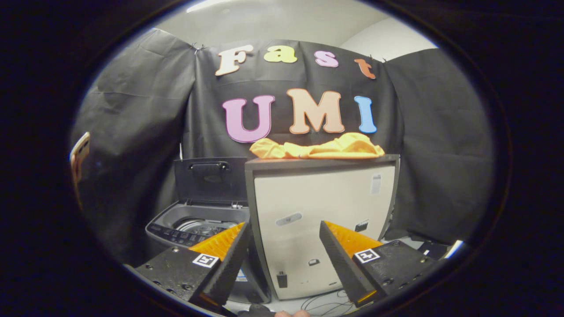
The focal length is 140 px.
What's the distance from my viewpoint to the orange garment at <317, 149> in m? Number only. 0.282
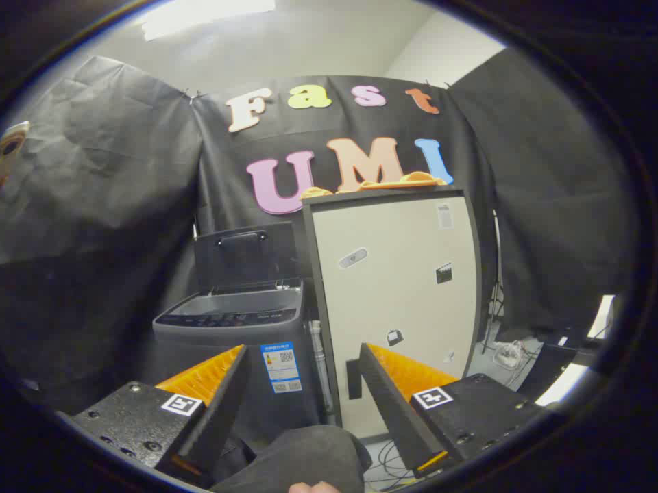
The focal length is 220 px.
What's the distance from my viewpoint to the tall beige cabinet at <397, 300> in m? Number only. 0.402
